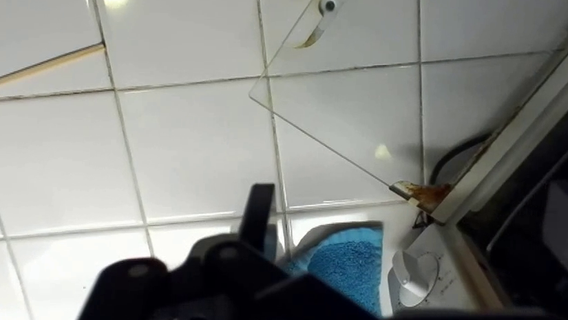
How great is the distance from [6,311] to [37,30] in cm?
24.4

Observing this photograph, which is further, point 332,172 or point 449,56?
point 332,172

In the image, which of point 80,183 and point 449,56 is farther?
point 80,183

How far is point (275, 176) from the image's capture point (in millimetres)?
400

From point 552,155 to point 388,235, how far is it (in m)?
0.146

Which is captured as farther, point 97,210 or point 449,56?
point 97,210

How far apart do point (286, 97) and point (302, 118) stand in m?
0.021

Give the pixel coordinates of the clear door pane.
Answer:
(349, 113)

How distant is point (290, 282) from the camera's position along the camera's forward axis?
0.098m

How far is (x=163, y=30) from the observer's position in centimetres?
35.9

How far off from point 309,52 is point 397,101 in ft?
0.250

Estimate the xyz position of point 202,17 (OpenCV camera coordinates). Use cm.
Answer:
(-5.7, -10.0, 35.5)

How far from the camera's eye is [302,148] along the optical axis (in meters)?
0.391

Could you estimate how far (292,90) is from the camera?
0.373 metres

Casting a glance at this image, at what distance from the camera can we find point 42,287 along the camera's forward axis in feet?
1.451

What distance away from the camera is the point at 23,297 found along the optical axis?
1.463 ft

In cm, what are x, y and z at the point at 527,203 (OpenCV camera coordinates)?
(15.7, 2.8, 31.9)

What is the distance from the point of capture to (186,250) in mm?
426
